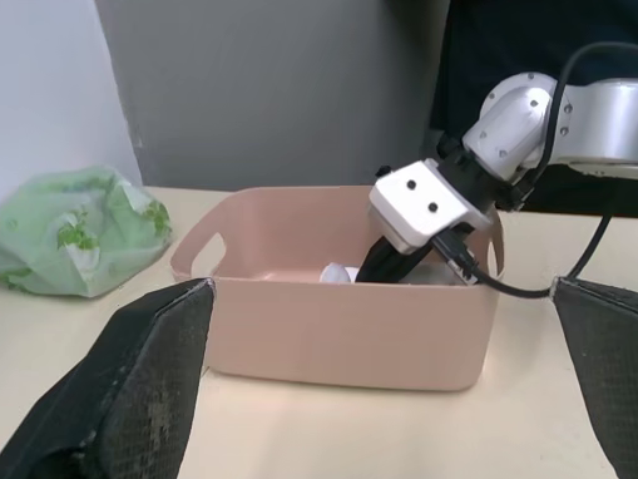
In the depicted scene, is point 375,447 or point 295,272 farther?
point 295,272

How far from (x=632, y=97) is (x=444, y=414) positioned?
23.2 centimetres

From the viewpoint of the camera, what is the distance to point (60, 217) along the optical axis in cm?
54.9

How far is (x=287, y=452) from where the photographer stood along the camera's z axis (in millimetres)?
332

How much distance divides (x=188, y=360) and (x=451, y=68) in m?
0.83

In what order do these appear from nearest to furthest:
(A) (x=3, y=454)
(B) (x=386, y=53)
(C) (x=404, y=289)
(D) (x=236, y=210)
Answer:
(A) (x=3, y=454)
(C) (x=404, y=289)
(D) (x=236, y=210)
(B) (x=386, y=53)

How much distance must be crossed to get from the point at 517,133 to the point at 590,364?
0.26m

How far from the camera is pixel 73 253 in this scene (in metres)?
0.52

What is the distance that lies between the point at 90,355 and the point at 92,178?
2.051 feet

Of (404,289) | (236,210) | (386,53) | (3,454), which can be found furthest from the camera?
(386,53)

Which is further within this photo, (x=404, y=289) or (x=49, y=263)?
(x=49, y=263)

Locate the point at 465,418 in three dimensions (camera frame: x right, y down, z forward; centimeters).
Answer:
(10.1, 12.2, 33.6)

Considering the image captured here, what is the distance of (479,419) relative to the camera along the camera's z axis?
0.33m

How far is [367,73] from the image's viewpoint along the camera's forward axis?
85.0 centimetres

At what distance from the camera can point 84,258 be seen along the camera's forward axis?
52.5cm

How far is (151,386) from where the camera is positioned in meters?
0.07

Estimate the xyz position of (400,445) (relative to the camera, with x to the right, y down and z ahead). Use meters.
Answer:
(0.054, 0.135, 0.324)

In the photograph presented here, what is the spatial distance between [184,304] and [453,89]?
827 mm

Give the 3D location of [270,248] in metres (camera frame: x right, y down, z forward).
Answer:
(-0.050, 0.009, 0.524)

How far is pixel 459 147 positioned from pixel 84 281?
0.40 metres

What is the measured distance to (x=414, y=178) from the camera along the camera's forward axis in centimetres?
31.7

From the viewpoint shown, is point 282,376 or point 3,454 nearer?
point 3,454

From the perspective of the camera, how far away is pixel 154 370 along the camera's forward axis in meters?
0.07
